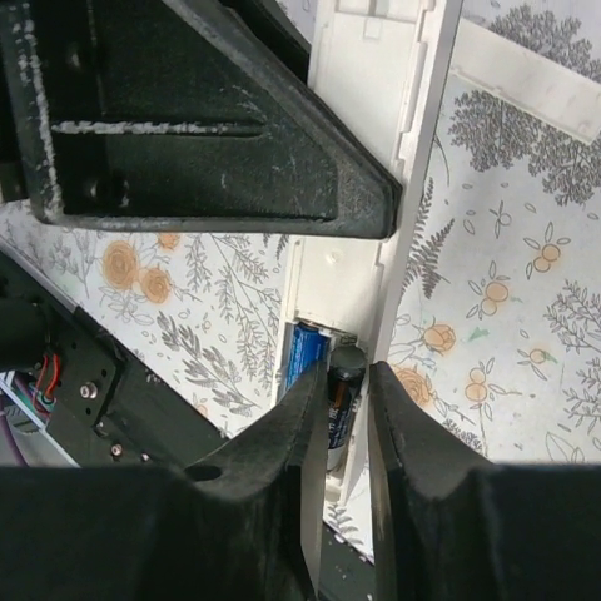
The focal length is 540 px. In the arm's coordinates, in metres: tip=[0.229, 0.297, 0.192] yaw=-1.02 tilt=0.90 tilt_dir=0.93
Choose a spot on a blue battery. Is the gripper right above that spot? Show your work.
Blue battery: pixel (307, 338)
Going straight down, the gripper lands at: (347, 373)
Offset right in the picture ≈ -0.010 m
Offset up in the picture ≈ 0.009 m
Picture right, in the arm's axes = (cos(yaw), sin(yaw)) = (cos(-1.02), sin(-1.02)) = (0.523, -0.852)
Picture up, in the arm's axes = (-sin(yaw), cos(yaw)) = (0.852, 0.523)
Move = offset right * picture right + offset up * picture up = -0.010 * (0.523, -0.852) + 0.009 * (0.852, 0.523) = (0.002, 0.013) m
Target = tip + move = (0.229, 0.297) + (0.002, 0.013) = (0.231, 0.310) m
Distance to move = sqrt(0.002^2 + 0.013^2) = 0.013 m
Lined up (within 0.02 m)? 0.013 < 0.02, so yes
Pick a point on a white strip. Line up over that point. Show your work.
White strip: pixel (510, 71)
Going straight down, the gripper lands at: (347, 373)
Offset right in the picture ≈ 0.014 m
Offset up in the picture ≈ 0.139 m
Picture right, in the arm's axes = (cos(yaw), sin(yaw)) = (cos(-1.02), sin(-1.02)) = (0.523, -0.852)
Picture up, in the arm's axes = (-sin(yaw), cos(yaw)) = (0.852, 0.523)
Move = offset right * picture right + offset up * picture up = 0.014 * (0.523, -0.852) + 0.139 * (0.852, 0.523) = (0.126, 0.061) m
Target = tip + move = (0.229, 0.297) + (0.126, 0.061) = (0.355, 0.358) m
Distance to move = sqrt(0.126^2 + 0.061^2) = 0.140 m
Lined up before the move (within 0.02 m)? 0.140 >= 0.02, so no
